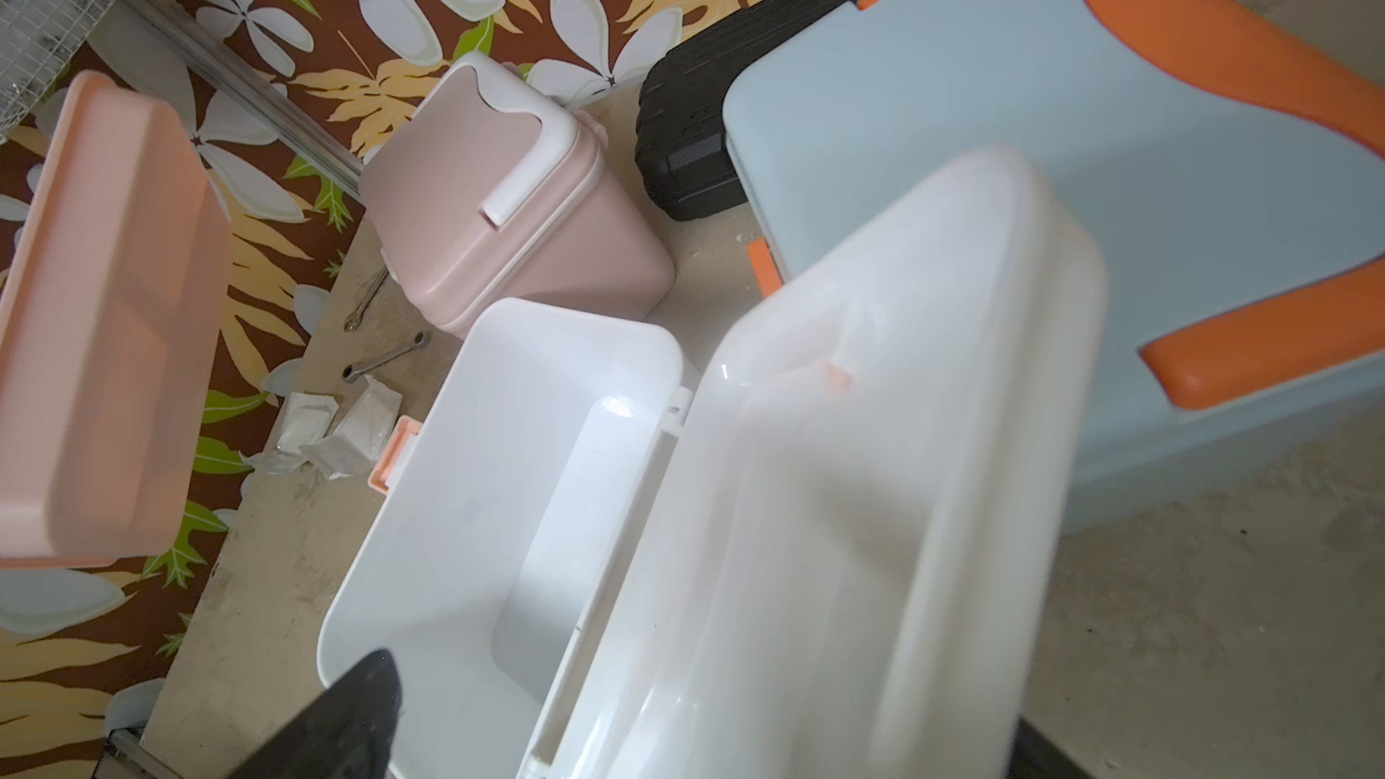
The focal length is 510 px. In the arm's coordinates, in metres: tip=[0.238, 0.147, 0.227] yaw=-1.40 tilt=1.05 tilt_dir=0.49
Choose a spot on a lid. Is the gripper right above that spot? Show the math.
Lid: pixel (68, 470)
Going straight down, the gripper lands at: (761, 684)
Offset right in the image ~ -0.266 m
Offset up in the image ~ 0.071 m
Image right, in the arm's axes = (cos(yaw), sin(yaw)) = (cos(-1.40), sin(-1.40)) = (0.170, -0.985)
Image up, in the arm's axes = (-sin(yaw), cos(yaw)) = (0.985, 0.170)
Move = offset right * image right + offset up * image up = -0.266 * (0.170, -0.985) + 0.071 * (0.985, 0.170) = (0.025, 0.274) m
New position = tip + move = (0.238, 0.147) + (0.025, 0.274) = (0.263, 0.421) m
Length of the move = sqrt(0.025**2 + 0.274**2) = 0.275 m
Lined up (within 0.02 m)? 0.275 >= 0.02, so no
